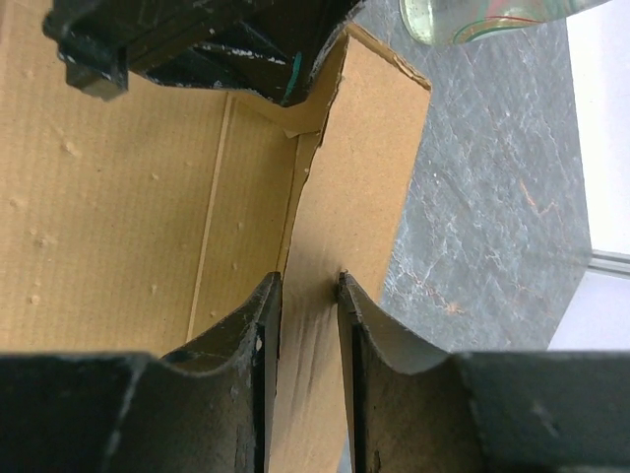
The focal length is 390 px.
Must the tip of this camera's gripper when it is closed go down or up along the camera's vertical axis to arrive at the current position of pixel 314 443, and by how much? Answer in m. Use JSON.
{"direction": "down", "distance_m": 0.067}

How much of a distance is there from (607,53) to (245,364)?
57.8cm

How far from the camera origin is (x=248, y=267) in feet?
0.671

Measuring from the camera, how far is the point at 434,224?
33.1 cm

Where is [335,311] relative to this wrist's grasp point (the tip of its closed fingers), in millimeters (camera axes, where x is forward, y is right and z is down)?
(0, 11, 11)

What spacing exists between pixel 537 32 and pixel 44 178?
45.8cm

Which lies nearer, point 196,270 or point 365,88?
point 365,88

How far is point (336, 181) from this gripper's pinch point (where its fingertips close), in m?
0.041

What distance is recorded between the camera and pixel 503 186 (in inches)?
15.69

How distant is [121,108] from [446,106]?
0.252 meters

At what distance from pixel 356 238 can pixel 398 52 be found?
0.183 meters

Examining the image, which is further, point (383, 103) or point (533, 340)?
point (533, 340)

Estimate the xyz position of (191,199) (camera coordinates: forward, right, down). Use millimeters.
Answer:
(185, -59, -18)

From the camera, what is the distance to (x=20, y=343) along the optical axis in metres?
0.149

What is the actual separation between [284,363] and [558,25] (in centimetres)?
48.9

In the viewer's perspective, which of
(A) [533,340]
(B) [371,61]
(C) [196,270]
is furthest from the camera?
(A) [533,340]

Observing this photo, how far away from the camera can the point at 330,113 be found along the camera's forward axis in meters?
0.129

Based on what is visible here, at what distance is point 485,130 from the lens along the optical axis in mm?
359

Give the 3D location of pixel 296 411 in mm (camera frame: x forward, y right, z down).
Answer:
(145, -6, 66)

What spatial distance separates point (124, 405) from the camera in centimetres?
3.2

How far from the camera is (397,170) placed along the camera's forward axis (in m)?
0.157

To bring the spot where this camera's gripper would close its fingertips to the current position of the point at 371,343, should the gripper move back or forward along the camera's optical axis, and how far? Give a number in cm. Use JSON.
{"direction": "back", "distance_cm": 6.7}

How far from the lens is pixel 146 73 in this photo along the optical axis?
4.20 inches

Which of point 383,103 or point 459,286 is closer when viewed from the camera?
point 383,103

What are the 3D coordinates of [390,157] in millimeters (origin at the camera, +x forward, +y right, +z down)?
(153, 31, -32)

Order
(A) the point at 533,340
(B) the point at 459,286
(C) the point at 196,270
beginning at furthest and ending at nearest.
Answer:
(A) the point at 533,340 > (B) the point at 459,286 > (C) the point at 196,270

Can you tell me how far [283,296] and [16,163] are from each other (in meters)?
0.109
